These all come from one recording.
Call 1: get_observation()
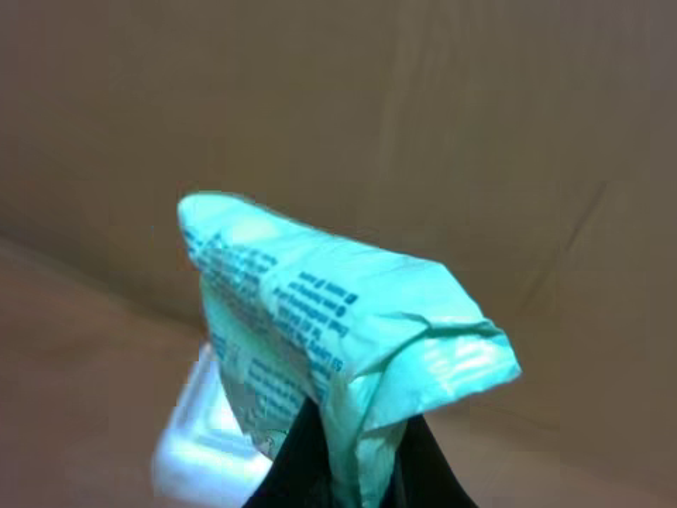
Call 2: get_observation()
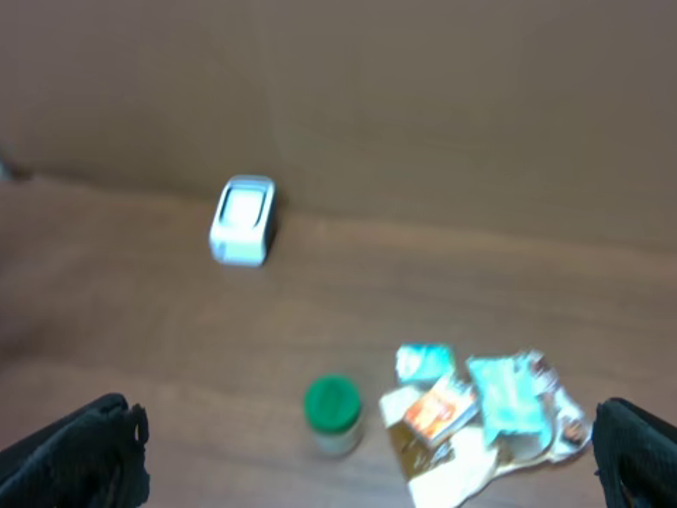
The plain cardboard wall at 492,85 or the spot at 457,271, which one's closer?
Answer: plain cardboard wall at 492,85
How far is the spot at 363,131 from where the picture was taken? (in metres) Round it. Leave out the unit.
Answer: 0.73
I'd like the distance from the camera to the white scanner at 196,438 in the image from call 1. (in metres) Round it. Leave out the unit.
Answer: 0.37
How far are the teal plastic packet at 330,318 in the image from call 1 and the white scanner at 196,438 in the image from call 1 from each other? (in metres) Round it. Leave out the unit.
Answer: 0.34
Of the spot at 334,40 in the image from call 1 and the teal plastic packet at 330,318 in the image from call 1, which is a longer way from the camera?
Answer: spot at 334,40 in the image from call 1
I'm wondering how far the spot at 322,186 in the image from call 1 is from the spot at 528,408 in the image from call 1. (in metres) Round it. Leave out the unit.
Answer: 0.31
